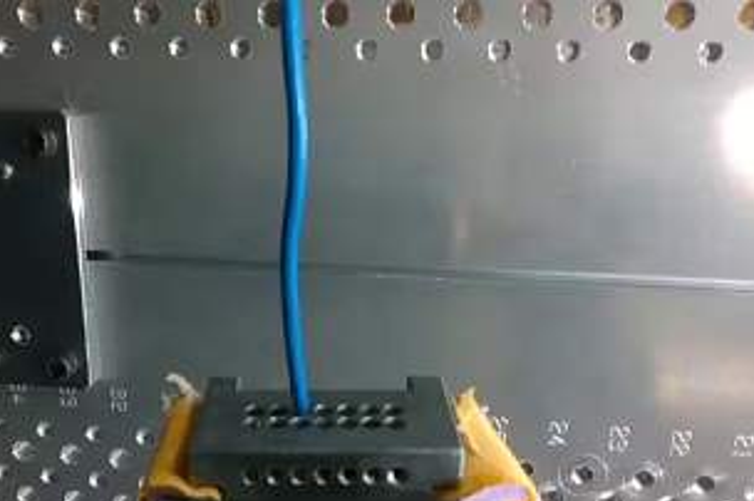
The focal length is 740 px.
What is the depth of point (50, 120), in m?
0.25
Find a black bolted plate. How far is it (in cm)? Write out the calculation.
Position in the image: (11, 249)
Opposite edges: (3, 113), (19, 383)
Span in pixels = sqrt((19 - 3)^2 + (383 - 113)^2) = 270 px
Actual span: about 9.7 cm
Depth = focal length * actual span / span in pixels = 740 * 9.7 / 270 = 26.6 cm
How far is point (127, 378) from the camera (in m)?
0.28
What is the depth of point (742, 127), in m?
0.22
